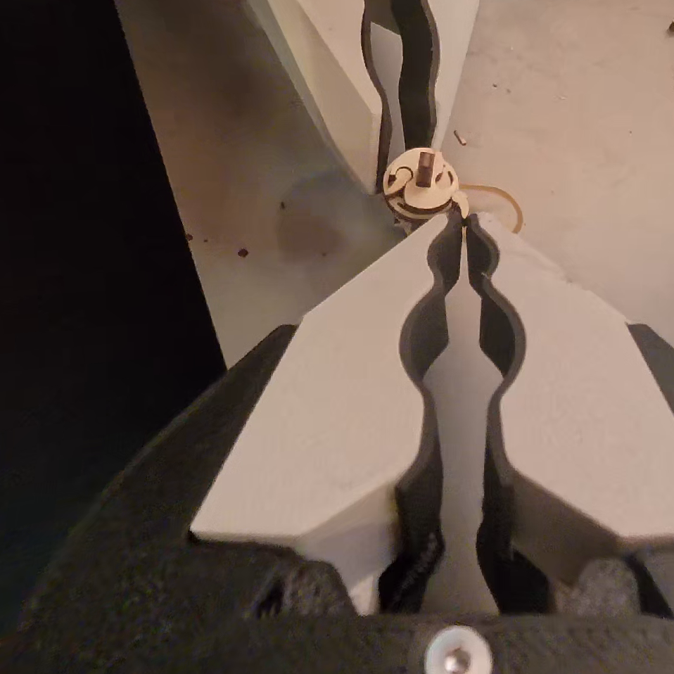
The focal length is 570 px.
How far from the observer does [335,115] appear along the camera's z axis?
0.463 feet

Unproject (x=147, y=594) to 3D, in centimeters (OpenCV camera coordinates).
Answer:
(-1.8, 2.5, 6.7)

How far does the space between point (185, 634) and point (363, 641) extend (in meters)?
0.018

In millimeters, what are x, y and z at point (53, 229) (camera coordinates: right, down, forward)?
(-88, -37, 208)

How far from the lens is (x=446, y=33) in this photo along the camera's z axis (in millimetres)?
139

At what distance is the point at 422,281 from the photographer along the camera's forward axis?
0.340ft

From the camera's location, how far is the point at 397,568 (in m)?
0.151

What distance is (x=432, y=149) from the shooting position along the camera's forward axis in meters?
0.148

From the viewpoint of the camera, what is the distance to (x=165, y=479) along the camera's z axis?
7.8 centimetres

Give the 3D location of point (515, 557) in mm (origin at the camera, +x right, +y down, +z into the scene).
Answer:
(48, 57, 148)

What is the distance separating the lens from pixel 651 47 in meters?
0.194

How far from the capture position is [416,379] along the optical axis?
110 millimetres

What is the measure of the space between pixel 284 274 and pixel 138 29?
10.5 centimetres

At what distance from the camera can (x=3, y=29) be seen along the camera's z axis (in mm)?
216
